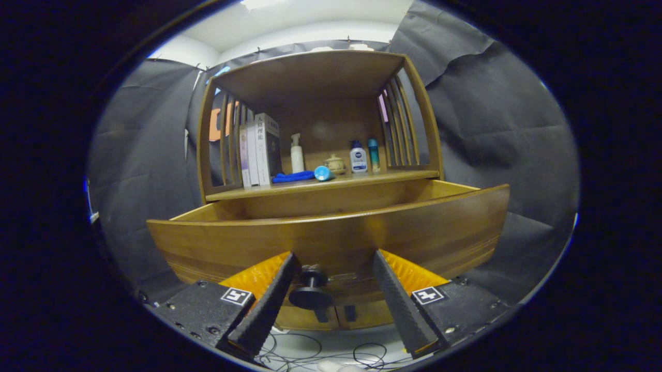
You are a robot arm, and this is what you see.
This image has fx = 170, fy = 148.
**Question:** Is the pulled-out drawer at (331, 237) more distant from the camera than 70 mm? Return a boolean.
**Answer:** True

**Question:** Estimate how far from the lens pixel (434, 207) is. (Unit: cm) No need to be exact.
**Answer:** 14 cm.

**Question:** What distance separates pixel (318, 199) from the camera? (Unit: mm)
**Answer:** 394 mm.

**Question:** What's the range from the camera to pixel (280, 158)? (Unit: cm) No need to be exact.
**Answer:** 64 cm.

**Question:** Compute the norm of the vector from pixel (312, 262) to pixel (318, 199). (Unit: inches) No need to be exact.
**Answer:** 10 in.

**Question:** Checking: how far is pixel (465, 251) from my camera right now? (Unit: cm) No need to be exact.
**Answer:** 15 cm.

